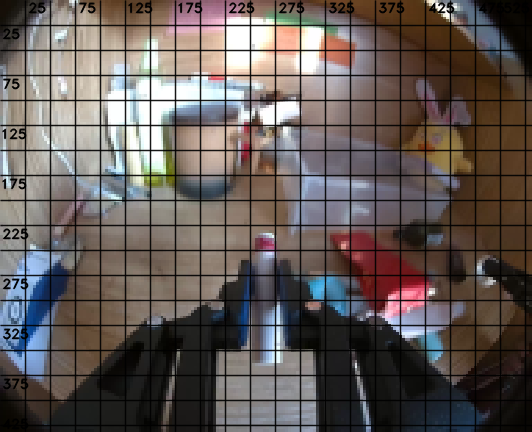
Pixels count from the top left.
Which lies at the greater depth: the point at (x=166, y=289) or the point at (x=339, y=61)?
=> point at (x=339, y=61)
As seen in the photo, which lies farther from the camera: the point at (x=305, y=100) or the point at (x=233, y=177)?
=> point at (x=305, y=100)
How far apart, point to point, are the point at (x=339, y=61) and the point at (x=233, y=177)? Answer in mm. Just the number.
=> 335
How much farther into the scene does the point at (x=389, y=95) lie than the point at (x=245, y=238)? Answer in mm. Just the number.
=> 134
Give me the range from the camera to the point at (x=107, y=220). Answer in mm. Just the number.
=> 211
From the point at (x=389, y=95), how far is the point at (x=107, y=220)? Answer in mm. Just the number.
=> 598
